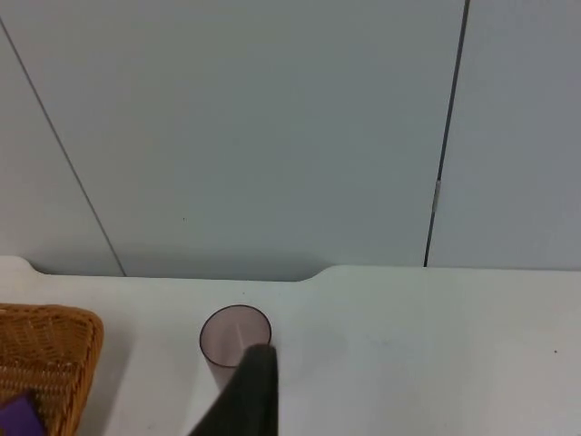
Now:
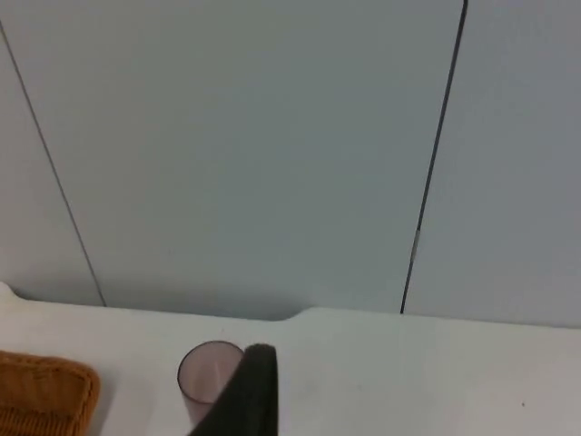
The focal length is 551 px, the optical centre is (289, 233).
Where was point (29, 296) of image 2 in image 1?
[47, 270]
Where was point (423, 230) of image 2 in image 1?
[444, 179]
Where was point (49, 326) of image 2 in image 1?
[70, 298]
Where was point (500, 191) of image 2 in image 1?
[526, 132]
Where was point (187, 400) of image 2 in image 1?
[210, 364]
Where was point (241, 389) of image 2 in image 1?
on the gripper
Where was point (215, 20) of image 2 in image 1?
out of view
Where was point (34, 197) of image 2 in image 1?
[42, 168]
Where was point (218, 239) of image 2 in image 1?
[232, 201]
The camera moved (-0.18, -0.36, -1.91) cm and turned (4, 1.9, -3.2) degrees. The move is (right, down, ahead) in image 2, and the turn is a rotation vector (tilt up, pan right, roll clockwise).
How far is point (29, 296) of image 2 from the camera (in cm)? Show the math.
Match in image 1: (47, 270)
Lens distortion: small
Without the rotation = (47, 270) rotated by (-4, -1.9, 3.2) degrees = (20, 295)
Disparity in x = 20 - 29 = -9 px, too small to triangulate
Estimated depth ≈ 79.2 cm
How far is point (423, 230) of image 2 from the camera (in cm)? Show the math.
Match in image 1: (444, 179)
Lens distortion: small
Without the rotation = (444, 179) rotated by (-4, -1.9, 3.2) degrees = (426, 226)
Disparity in y = 226 - 230 = -4 px, too small to triangulate
Estimated depth ≈ 60.9 cm
